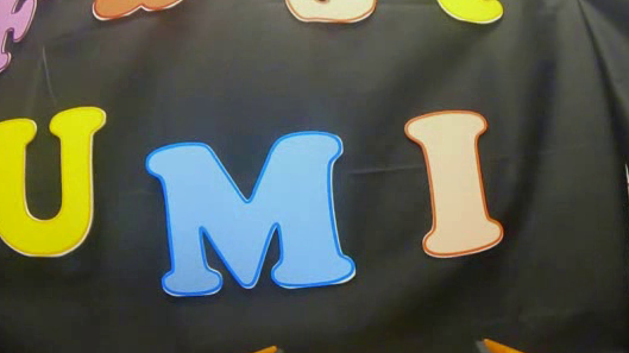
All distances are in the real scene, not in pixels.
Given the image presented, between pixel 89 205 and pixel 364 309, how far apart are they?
553mm

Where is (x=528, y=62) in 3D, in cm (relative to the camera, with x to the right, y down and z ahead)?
(44.9, -28.7, 69.1)

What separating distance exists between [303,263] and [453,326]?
0.319 meters

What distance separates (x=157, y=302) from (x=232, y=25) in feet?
1.988

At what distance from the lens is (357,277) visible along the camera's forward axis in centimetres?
64.5

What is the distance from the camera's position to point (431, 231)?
0.653 m

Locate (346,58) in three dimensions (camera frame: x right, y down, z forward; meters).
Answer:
(0.056, -0.255, 0.694)

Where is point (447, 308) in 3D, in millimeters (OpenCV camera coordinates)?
(244, 281, 641)

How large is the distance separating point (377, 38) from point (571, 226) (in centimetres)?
58.5

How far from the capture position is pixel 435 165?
0.668 metres

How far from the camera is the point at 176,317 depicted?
62.1 centimetres

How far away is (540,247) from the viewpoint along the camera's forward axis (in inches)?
25.47

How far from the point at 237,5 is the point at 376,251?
0.609 m

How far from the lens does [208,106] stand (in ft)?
2.186

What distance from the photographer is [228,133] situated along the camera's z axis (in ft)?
2.175

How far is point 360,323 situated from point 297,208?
262 millimetres

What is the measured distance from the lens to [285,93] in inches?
26.70

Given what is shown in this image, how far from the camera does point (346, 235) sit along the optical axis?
2.145 feet
